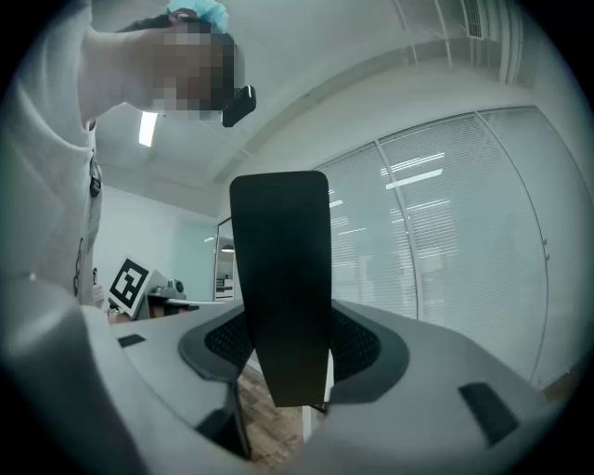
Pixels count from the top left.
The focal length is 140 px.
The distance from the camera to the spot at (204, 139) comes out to 1.98 m.
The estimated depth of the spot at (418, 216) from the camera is 0.78 m.
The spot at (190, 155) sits 2.22 m from the camera.
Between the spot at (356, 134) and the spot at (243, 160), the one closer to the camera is the spot at (356, 134).
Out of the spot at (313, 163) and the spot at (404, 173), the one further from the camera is the spot at (313, 163).
